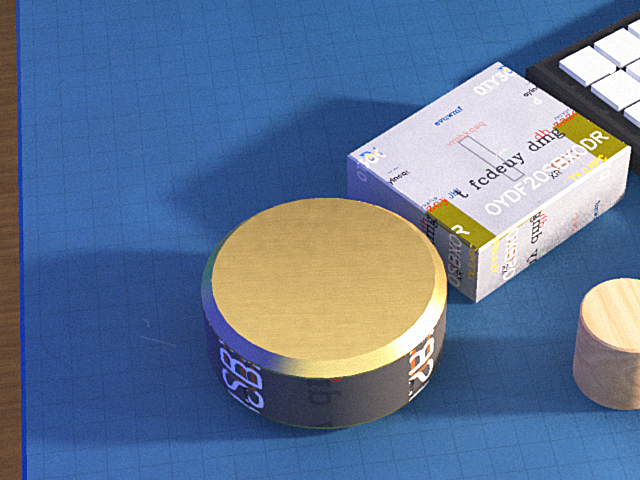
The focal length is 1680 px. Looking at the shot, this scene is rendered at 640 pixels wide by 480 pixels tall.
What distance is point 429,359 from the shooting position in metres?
0.573

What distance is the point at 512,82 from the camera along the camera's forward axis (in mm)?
656

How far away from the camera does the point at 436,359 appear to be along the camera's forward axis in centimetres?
58.0

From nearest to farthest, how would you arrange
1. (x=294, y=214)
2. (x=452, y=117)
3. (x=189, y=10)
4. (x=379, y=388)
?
(x=379, y=388) → (x=294, y=214) → (x=452, y=117) → (x=189, y=10)

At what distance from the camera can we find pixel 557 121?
64.0 cm

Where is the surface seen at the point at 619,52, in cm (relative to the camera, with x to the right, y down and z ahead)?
(12.2, -7.7, 68.5)

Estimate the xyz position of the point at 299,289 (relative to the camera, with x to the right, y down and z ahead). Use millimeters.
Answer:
(-7, 17, 572)

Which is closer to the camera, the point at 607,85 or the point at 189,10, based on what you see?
the point at 607,85

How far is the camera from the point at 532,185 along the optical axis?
61.5 cm

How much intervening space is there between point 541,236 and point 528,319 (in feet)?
0.108

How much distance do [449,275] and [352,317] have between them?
0.218ft

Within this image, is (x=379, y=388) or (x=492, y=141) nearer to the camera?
(x=379, y=388)

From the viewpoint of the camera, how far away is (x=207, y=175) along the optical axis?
66.5 centimetres

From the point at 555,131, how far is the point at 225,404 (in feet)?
0.543

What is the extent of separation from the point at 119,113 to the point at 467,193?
0.531 ft

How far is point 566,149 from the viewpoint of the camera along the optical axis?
2.062ft

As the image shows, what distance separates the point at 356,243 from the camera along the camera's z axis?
58.7 centimetres

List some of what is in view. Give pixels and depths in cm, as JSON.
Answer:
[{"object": "can", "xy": [324, 312], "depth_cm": 56.4}]
